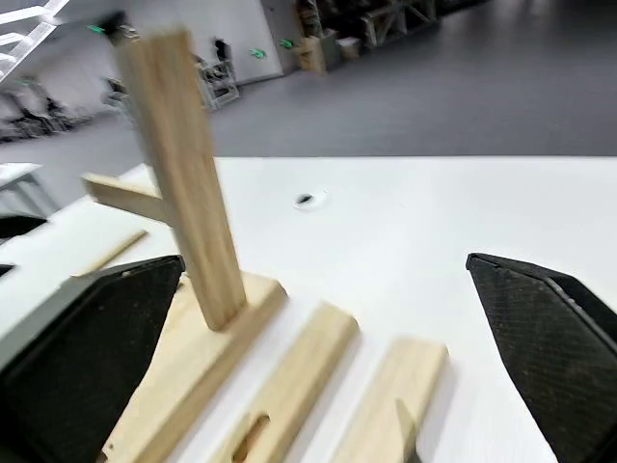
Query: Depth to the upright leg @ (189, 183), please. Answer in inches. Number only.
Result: 7.2
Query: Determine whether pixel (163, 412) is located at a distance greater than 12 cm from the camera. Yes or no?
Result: yes
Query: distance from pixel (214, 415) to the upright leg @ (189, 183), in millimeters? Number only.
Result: 172
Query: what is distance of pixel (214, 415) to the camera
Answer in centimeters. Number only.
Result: 22.3
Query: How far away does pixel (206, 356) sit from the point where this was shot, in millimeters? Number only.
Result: 240
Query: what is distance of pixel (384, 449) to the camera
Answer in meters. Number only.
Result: 0.158
